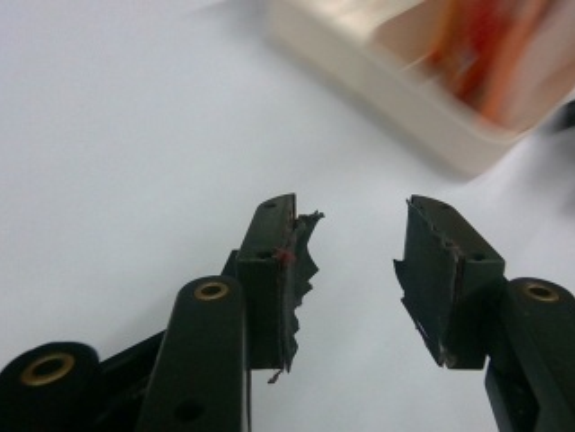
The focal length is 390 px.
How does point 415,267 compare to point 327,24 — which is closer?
point 415,267

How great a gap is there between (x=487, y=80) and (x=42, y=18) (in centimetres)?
33.1

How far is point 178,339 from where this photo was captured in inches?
2.44

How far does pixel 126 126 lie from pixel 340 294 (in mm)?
170

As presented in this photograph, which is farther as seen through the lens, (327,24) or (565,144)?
(565,144)

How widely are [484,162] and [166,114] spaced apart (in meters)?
0.215

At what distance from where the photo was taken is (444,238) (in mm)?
82

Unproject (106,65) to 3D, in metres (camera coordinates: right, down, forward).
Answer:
(-0.126, -0.106, 0.284)

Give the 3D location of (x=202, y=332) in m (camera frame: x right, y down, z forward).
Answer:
(-0.013, 0.019, 0.064)

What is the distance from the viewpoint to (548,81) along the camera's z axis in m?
0.291

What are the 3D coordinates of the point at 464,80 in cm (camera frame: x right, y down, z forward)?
(13.7, -10.5, 29.1)

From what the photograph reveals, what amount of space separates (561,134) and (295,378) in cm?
30.6

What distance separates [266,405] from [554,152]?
0.970ft

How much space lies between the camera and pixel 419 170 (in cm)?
27.0

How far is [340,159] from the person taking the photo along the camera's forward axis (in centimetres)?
26.5

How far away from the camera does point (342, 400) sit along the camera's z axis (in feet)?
0.596

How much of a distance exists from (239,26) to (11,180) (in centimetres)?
21.0

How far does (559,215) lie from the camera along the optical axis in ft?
0.870

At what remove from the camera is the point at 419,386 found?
7.44 inches

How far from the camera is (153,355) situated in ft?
0.232

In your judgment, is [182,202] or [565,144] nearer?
[182,202]

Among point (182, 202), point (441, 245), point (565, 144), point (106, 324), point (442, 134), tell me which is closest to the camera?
point (441, 245)

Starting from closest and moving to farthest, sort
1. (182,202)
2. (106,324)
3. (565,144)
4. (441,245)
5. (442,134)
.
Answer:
1. (441,245)
2. (106,324)
3. (182,202)
4. (442,134)
5. (565,144)
